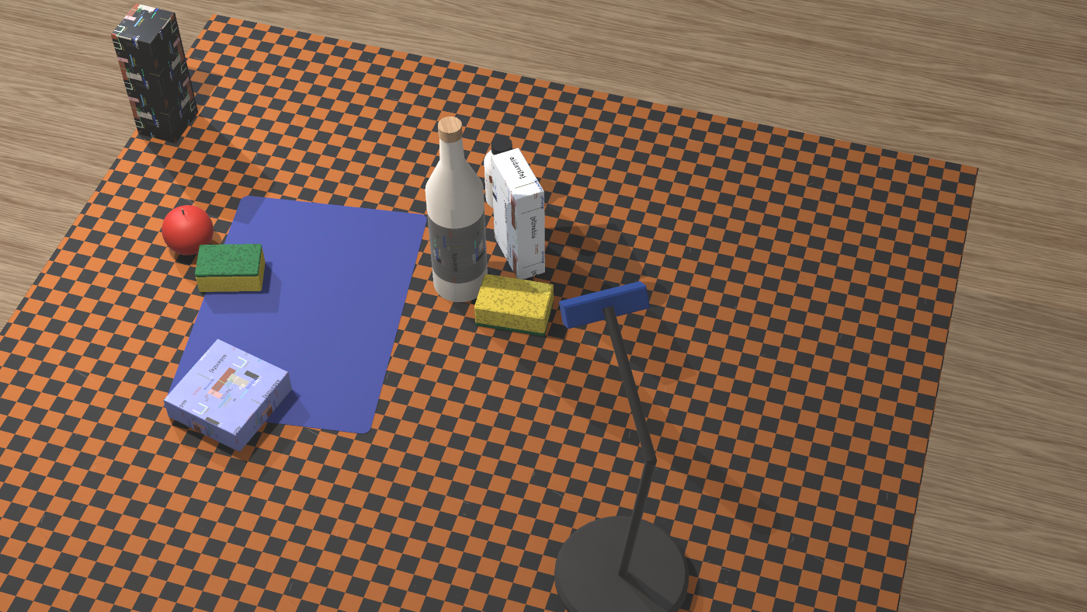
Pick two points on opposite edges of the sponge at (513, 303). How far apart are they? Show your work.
Actual span ≈ 7.2 cm
Edges: (509, 330), (518, 279)
Span in the image = √((518 − 509)² + (330 − 279)²) = 52 px
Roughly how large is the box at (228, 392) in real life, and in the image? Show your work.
Actual span ≈ 12.3 cm
Edges: (198, 430), (257, 358)
Span in the image = √((257 − 198)² + (430 − 358)²) = 93 px
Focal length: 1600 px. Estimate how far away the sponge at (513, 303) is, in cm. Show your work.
Distance from the camera = focal length × actual span ÷ span in the image = 1600 × 7.2 ÷ 52 = 221.5 cm
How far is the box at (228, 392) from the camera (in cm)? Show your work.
Distance from the camera = focal length × actual span ÷ span in the image = 1600 × 12.3 ÷ 93 = 211.6 cm
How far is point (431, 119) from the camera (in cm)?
245.2
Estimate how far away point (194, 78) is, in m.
2.515
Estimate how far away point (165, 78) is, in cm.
233.8
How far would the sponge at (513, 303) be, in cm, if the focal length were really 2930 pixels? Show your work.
Distance from the camera = focal length × actual span ÷ span in the image = 2930 × 7.2 ÷ 52 = 405.7 cm
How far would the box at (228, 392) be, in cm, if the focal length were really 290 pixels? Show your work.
Distance from the camera = focal length × actual span ÷ span in the image = 290 × 12.3 ÷ 93 = 38.4 cm
